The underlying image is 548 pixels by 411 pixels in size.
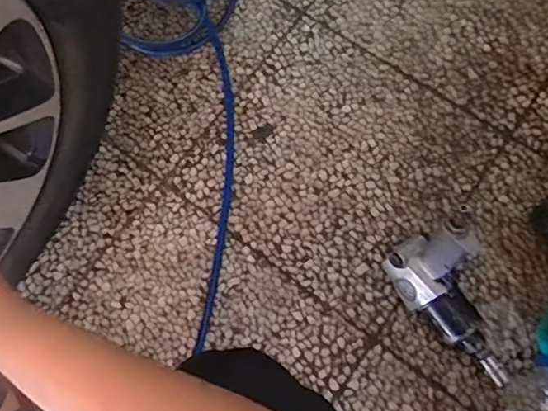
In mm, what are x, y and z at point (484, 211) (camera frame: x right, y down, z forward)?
(311, 7, 869)

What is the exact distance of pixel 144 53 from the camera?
34.66 inches

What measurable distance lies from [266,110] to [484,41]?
391 millimetres

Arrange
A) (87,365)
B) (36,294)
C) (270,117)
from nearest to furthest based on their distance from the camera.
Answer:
(87,365)
(36,294)
(270,117)

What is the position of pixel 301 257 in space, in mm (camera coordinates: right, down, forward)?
(37, 77, 822)

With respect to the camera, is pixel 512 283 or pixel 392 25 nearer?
pixel 512 283

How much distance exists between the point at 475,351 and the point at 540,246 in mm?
200

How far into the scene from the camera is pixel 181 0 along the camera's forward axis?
0.898 m

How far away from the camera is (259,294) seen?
0.803 meters

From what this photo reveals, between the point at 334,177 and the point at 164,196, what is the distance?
268 mm

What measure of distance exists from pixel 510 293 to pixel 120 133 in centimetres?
63.1

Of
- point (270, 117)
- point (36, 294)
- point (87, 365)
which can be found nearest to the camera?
point (87, 365)

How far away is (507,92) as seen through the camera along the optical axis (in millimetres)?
931

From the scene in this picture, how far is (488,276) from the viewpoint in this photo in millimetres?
842

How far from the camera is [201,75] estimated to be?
88.5 centimetres

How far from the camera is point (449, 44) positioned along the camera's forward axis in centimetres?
94.0

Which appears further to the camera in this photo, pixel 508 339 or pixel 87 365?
pixel 508 339

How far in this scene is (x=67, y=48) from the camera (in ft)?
1.362

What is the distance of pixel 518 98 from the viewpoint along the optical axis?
3.047ft

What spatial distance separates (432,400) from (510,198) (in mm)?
324

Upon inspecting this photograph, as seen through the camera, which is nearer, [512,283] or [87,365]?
[87,365]

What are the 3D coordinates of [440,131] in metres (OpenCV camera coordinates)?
(0.258, -0.120, 0.897)

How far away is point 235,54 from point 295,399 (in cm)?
58.8
